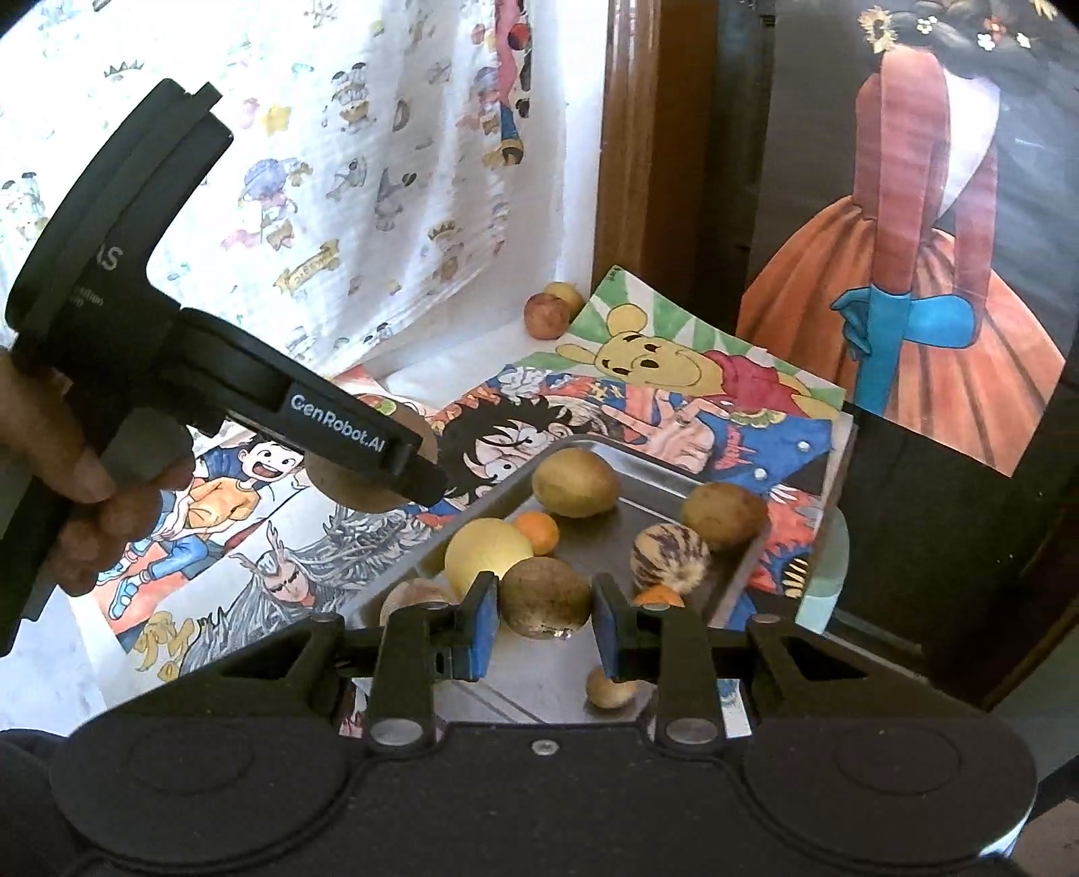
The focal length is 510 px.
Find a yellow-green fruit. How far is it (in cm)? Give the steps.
Pixel: (489, 543)
Edge pixels: (445, 573), (517, 530)
Apparent size = sqrt((517 - 445)**2 + (573 - 530)**2) = 84 px
Actual size ~ 5.2 cm
Distance = focal length * actual size / apparent size = 510 * 5.2 / 84 = 31.6 cm
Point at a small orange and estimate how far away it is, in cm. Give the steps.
Pixel: (537, 525)
Edge pixels: (525, 511), (553, 549)
Apparent size = sqrt((553 - 525)**2 + (549 - 511)**2) = 47 px
Actual size ~ 3.2 cm
Distance = focal length * actual size / apparent size = 510 * 3.2 / 47 = 34.7 cm
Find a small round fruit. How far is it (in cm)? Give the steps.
Pixel: (545, 601)
Edge pixels: (544, 557), (544, 638)
Apparent size = 638 - 557 = 81 px
Actual size ~ 2.3 cm
Distance = focal length * actual size / apparent size = 510 * 2.3 / 81 = 14.5 cm
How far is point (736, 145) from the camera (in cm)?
65.0
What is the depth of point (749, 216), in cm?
70.5
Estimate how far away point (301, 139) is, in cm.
32.2
